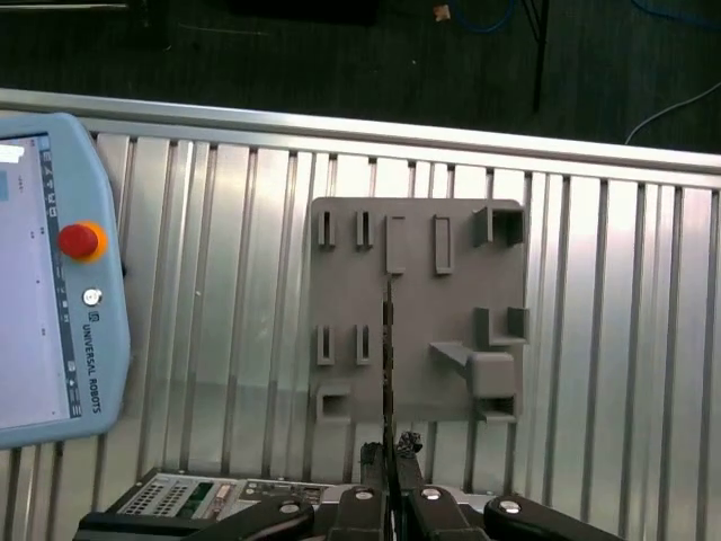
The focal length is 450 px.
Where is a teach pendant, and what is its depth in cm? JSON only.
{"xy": [45, 283], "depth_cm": 39.7}
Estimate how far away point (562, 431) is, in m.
0.439
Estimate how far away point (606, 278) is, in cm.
44.7
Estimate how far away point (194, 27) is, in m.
1.265
